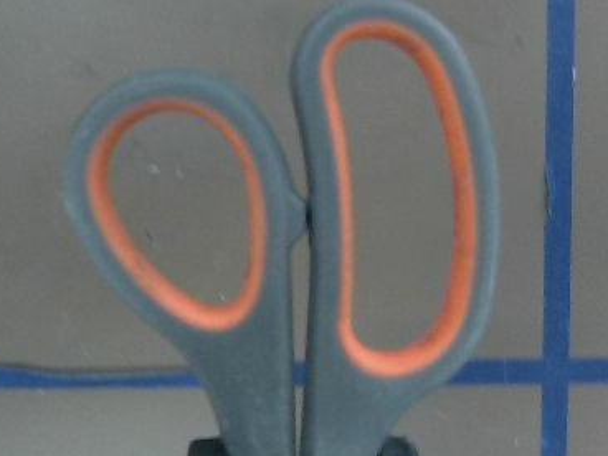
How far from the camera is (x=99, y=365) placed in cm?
29.0

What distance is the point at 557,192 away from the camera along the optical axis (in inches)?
11.45

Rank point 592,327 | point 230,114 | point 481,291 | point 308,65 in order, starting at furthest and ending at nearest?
point 592,327 > point 481,291 > point 308,65 > point 230,114

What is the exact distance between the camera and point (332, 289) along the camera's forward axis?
0.15 m

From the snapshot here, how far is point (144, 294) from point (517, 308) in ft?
0.60

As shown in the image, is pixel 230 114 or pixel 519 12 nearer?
pixel 230 114

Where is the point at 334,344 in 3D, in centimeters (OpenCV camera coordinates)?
(0.6, 2.2, 14.8)

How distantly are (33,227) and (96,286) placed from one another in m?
0.03

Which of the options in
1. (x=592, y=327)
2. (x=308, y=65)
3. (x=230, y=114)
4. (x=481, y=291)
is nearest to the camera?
(x=230, y=114)

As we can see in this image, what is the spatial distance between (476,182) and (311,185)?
143 millimetres

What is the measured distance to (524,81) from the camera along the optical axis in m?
0.29

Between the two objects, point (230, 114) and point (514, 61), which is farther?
point (514, 61)

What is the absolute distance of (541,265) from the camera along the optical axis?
0.29 m

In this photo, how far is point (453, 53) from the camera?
27.3cm

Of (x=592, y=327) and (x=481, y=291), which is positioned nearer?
(x=481, y=291)

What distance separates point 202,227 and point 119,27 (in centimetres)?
8.0

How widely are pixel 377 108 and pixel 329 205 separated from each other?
0.14 meters

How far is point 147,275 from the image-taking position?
0.15m

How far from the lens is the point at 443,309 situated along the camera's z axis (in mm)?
274

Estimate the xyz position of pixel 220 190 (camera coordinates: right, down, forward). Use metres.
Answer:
(-0.031, -0.014, 0.285)

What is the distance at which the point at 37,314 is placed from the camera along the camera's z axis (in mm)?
287

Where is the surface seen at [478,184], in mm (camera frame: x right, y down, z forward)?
(62, -16, 279)

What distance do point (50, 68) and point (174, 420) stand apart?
14.1 centimetres
